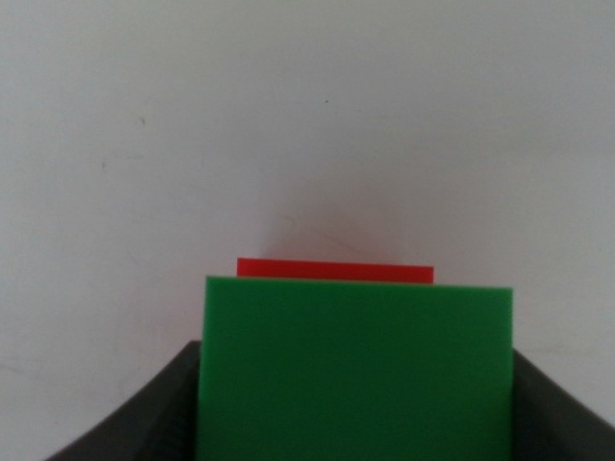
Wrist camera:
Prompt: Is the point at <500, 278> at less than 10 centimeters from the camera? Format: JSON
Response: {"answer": false}

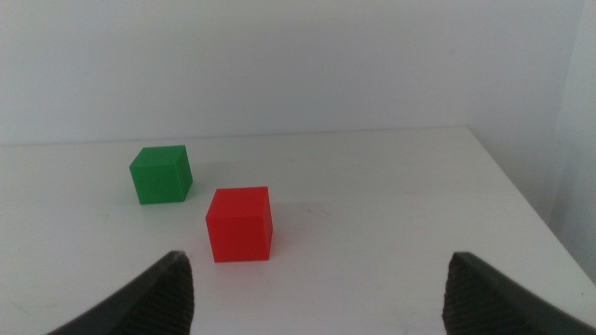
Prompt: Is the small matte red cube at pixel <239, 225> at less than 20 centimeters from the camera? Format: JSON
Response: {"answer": false}

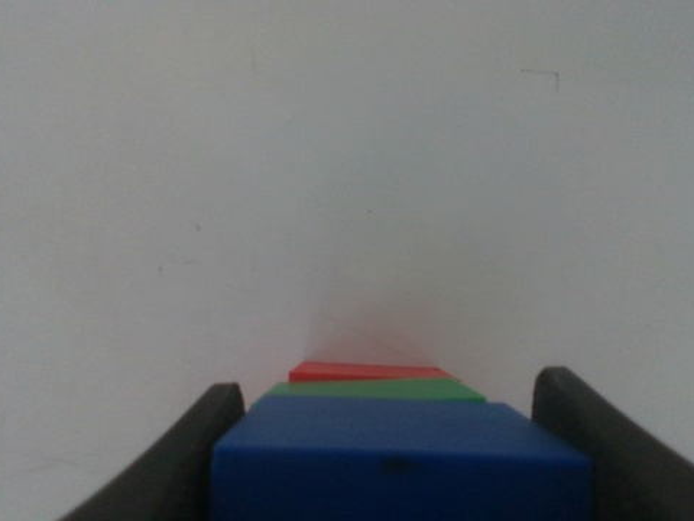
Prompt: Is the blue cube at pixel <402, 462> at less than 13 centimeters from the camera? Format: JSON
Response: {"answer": true}

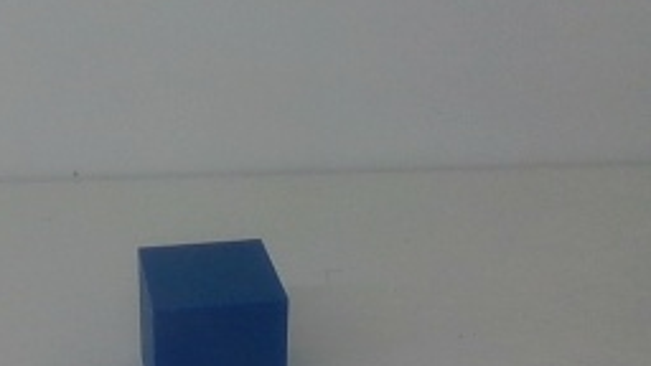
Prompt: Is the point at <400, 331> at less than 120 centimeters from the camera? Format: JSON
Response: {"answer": true}

